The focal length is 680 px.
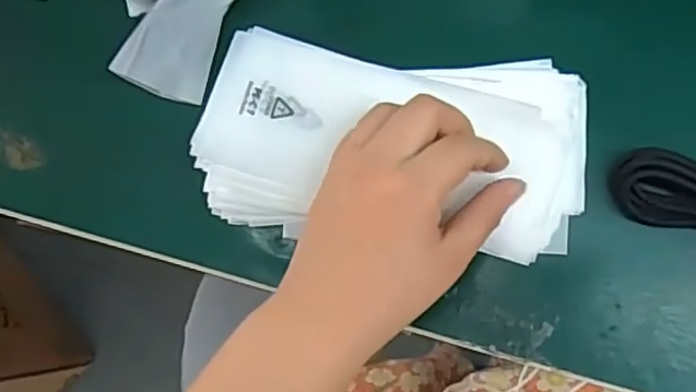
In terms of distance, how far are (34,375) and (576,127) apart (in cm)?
98.1

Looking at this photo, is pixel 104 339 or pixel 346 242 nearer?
pixel 346 242

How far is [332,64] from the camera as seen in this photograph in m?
0.354

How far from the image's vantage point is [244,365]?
0.280 m

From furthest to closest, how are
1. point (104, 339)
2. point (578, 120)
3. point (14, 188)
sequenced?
point (104, 339)
point (14, 188)
point (578, 120)

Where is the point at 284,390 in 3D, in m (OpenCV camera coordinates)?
(-0.024, 0.077, 0.275)

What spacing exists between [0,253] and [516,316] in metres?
1.010

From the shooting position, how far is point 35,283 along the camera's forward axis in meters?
1.145

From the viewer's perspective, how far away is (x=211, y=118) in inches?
13.56

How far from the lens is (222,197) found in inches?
13.90

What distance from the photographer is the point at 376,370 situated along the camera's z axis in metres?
0.490

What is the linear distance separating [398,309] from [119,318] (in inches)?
40.13

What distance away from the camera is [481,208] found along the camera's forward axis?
304mm

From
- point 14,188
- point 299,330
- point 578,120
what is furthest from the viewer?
point 14,188

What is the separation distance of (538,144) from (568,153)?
0.016 meters

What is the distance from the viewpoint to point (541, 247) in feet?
1.057

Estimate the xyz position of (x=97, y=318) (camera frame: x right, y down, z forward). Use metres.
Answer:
(-0.408, 0.203, 1.188)

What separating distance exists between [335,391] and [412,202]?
84mm

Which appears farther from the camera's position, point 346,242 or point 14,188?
point 14,188

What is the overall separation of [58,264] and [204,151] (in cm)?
91.5

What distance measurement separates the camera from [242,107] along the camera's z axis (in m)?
0.346

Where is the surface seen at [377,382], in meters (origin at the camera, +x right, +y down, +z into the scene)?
(0.023, 0.134, 0.487)

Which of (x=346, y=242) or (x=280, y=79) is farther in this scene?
(x=280, y=79)
